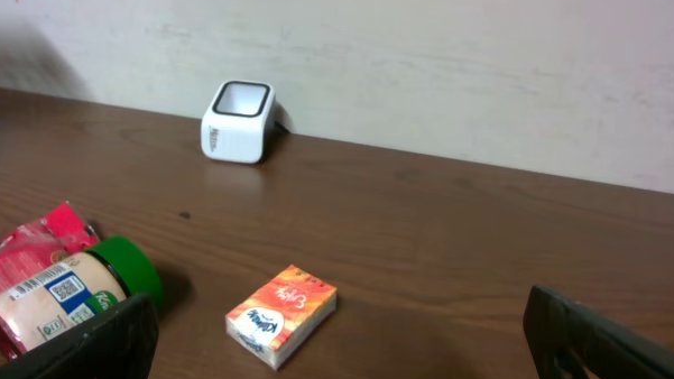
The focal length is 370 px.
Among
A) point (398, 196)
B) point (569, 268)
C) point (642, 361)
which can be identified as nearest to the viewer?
point (642, 361)

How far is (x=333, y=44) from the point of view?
0.545 metres

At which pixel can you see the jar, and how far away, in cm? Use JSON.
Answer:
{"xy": [57, 298], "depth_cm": 21.4}

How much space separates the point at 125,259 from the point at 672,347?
1.445 ft

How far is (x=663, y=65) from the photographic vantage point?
0.476 metres

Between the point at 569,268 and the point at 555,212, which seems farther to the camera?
the point at 555,212

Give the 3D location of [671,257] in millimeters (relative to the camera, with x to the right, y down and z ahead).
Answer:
(382, 78, 413)

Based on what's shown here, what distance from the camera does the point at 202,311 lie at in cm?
29.3

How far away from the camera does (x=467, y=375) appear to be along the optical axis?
10.41 inches

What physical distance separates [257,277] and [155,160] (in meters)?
0.276

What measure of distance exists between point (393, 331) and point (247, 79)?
46.7 centimetres

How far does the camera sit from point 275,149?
22.37 inches

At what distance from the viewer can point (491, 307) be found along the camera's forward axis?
1.064 ft

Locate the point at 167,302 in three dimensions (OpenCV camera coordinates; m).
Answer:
(-0.140, 0.093, 0.298)

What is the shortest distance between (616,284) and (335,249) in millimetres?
286

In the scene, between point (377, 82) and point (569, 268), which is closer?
point (569, 268)

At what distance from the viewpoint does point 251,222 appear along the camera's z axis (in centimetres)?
40.2

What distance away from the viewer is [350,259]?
0.363m
